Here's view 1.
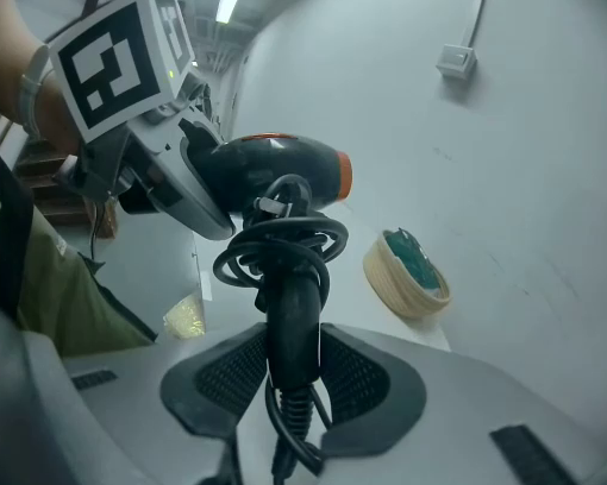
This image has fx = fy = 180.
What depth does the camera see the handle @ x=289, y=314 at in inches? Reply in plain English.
The distance between the camera and the handle @ x=289, y=314 comes out to 4.0 inches.
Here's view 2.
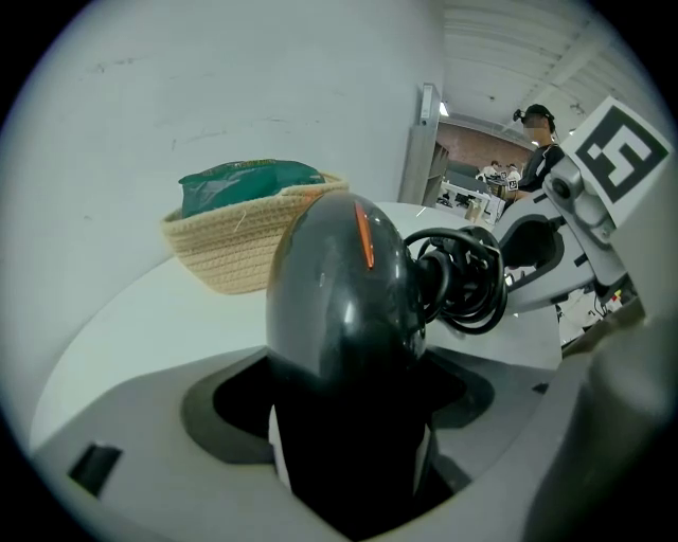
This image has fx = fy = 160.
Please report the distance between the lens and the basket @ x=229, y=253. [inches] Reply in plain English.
From the viewpoint of this photo, the basket @ x=229, y=253 is 5.0 inches away.
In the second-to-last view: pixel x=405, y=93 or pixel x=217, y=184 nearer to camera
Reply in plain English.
Pixel x=405, y=93 and pixel x=217, y=184 differ in depth, and the closer of them is pixel x=217, y=184.
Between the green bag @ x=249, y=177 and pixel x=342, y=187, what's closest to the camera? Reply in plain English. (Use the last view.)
Between the green bag @ x=249, y=177 and pixel x=342, y=187, the one closer to the camera is the green bag @ x=249, y=177.
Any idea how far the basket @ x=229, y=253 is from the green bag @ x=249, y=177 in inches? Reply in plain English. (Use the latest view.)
The actual distance between the basket @ x=229, y=253 and the green bag @ x=249, y=177 is close to 2.9 inches.
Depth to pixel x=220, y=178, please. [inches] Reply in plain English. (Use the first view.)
The distance between the camera and pixel x=220, y=178 comes out to 5.1 inches.
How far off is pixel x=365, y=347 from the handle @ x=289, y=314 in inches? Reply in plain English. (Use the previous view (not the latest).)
In the real scene, the handle @ x=289, y=314 and pixel x=365, y=347 are separated by 1.8 inches, point to point.
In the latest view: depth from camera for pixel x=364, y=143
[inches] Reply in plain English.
From where the picture was taken, pixel x=364, y=143 is about 17.8 inches away.
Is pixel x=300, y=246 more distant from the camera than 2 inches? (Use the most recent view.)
Yes.
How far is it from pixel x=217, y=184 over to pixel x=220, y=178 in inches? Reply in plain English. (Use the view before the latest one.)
Between pixel x=217, y=184 and pixel x=220, y=178, the distance is 0.2 inches.
